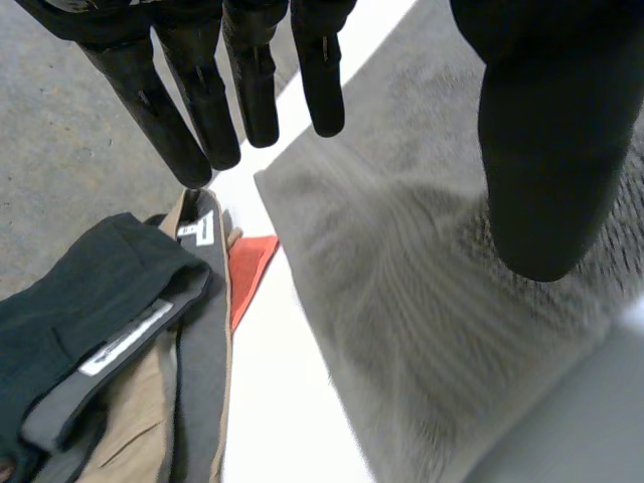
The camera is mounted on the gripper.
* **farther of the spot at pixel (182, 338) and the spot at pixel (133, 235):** the spot at pixel (133, 235)
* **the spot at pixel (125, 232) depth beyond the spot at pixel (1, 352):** 11.2cm
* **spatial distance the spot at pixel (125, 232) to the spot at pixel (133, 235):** 1.7cm
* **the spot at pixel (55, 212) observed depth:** 57.5cm
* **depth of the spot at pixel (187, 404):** 27.8cm
